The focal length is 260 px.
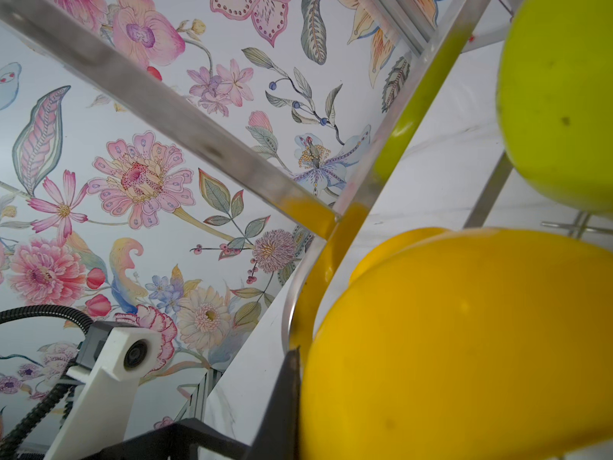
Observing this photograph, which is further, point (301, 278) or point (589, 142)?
point (301, 278)

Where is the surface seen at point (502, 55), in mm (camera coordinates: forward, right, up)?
(98, 77, 64)

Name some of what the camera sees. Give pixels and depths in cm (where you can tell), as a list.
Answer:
- lime green bowl (571, 119): 7.6 cm
- orange-yellow bowl (487, 338)

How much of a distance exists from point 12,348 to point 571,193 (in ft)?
2.438

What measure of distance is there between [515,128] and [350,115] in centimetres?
41.1

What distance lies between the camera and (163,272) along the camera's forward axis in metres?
0.485

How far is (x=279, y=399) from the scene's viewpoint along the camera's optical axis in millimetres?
71

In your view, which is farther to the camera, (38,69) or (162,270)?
(162,270)

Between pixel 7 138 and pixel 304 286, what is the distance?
514 millimetres

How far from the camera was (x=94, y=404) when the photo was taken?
0.188 metres

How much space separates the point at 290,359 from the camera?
8.8cm

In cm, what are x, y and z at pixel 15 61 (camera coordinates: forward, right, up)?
(33.6, -39.1, 21.2)

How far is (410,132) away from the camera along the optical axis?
0.379 ft

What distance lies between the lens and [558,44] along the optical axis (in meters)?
0.074

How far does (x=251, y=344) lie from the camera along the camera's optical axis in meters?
0.467

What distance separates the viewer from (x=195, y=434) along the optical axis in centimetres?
21.9

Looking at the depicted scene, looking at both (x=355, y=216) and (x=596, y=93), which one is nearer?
(x=596, y=93)

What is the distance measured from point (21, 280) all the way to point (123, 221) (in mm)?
184
